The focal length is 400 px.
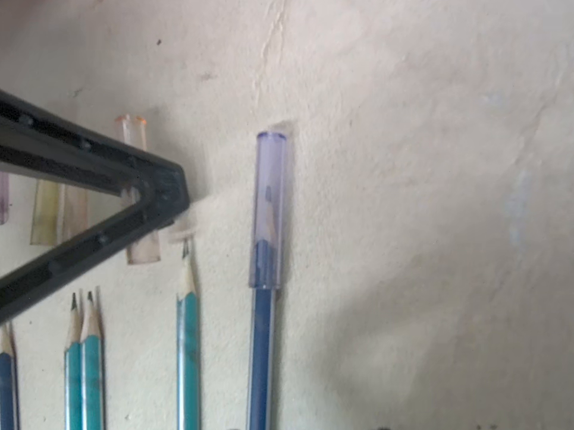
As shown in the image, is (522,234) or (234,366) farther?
(234,366)

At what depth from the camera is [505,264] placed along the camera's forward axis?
104 mm

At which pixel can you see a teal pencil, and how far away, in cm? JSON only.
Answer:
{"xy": [189, 348], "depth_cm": 14.0}

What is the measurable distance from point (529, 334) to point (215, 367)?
98mm

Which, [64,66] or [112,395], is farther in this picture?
[64,66]

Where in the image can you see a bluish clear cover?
(269, 212)

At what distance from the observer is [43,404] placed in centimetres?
17.5

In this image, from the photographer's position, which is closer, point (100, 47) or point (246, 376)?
point (246, 376)

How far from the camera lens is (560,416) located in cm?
9.4

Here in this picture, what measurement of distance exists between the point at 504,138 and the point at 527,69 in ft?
0.061

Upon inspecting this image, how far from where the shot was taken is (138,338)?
6.13 inches

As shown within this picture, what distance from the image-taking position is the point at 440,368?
107 millimetres

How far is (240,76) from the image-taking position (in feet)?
0.500

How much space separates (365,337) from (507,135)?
6.7cm

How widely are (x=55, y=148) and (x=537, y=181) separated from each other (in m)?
0.136

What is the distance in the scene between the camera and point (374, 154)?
125 mm

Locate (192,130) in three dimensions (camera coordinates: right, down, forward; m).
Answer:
(-0.036, -0.030, 0.159)

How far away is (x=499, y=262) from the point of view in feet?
0.345

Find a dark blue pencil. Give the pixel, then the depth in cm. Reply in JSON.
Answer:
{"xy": [262, 372], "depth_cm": 12.6}

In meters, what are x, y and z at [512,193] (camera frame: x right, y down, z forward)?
(0.061, -0.005, 0.106)
